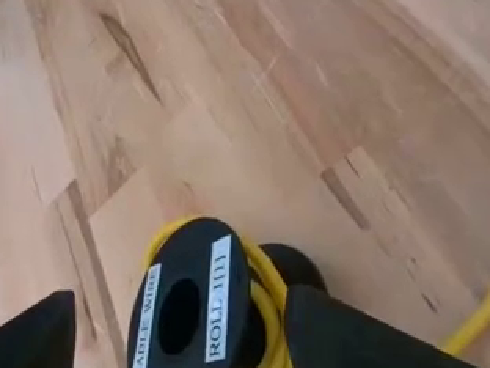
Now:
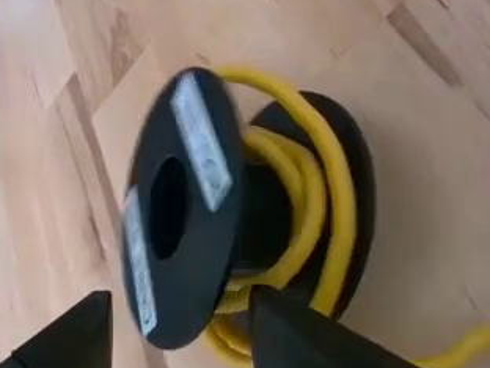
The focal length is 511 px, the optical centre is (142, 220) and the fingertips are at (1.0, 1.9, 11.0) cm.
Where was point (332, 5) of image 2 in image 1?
[283, 161]
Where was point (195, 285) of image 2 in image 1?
out of view
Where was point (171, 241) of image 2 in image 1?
[179, 343]
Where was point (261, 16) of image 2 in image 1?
[232, 160]
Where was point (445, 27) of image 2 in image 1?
[357, 188]
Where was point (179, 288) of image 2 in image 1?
out of view
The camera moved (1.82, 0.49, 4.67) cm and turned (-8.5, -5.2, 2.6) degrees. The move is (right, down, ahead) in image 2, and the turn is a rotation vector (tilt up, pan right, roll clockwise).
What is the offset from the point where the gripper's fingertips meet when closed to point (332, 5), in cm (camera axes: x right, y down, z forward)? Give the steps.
Match in image 1: (283, 161)
Lens distortion: small
With the camera's turn undone = (283, 161) rotated by (8.5, 5.2, -2.6) degrees = (335, 71)
Disparity in y = 71 - 5 = 66 px
Pixels from centre = 71 - 220 = -149 px
Depth = (focal length * move down - pixels from centre * move ahead) / disparity = (511 * 0.49 - (-149) * 4.67) / 66 = (250.39 - (-695.83)) / 66 = 946.22 / 66 = 14.3 cm
Right of the camera = (x - centre x) * depth / focal length = (332 - 142) * 14.3 / 511 = 5.3 cm
Down from the camera = (y - centre y) * depth / focal length = (5 - 220) * 14.3 / 511 = -6.0 cm
Offset = (right, down, depth) - fingertips = (5.3, -6.0, 14.3) - (1.0, 1.9, 11.0) = (4.3, -7.9, 3.3) cm
Between the fingers? no
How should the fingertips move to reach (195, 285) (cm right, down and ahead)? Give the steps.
Match in image 1: out of view, so can't triangulate
Depth ≈ 10.6 cm
Right of the camera = (x - centre x) * depth / focal length = (195 - 142) * 10.6 / 511 = 1.1 cm
Down from the camera = (y - centre y) * depth / focal length = (285 - 220) * 10.6 / 511 = 1.3 cm
Offset = (right, down, depth) - fingertips = (1.1, 1.3, 10.6) - (1.0, 1.9, 11.0) = (0.1, -0.6, -0.4) cm
Between the fingers? yes
